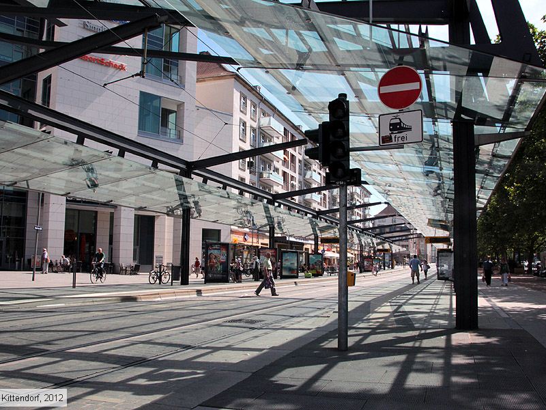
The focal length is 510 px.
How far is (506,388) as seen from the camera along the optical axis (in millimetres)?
5635

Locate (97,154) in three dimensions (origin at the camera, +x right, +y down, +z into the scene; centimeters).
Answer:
(-536, -156, 1553)

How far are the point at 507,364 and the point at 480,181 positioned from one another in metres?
12.3

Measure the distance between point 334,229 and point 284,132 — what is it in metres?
27.9

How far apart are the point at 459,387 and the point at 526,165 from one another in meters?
16.7

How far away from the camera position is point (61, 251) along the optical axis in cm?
3664

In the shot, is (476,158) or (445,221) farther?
(445,221)

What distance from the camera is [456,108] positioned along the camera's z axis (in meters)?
10.1

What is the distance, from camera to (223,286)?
2408cm

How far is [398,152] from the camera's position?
14371 mm

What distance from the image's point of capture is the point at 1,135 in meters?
13.2

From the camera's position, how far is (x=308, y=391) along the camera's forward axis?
18.5 ft

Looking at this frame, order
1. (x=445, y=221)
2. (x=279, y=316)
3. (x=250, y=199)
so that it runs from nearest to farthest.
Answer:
(x=279, y=316)
(x=250, y=199)
(x=445, y=221)

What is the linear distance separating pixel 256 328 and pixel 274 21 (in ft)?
21.0

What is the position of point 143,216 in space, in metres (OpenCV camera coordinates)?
(-11.05, 1.02, 43.41)

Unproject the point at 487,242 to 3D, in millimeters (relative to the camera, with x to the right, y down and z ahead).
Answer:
(24499, 4326, 58850)

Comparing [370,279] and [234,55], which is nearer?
[234,55]

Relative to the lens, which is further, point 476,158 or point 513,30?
point 476,158

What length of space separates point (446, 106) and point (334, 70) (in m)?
2.35

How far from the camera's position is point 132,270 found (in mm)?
38014

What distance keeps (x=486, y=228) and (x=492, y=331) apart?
46.9m

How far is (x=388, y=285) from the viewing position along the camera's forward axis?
104 feet

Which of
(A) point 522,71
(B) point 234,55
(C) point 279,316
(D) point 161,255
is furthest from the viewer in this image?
(D) point 161,255
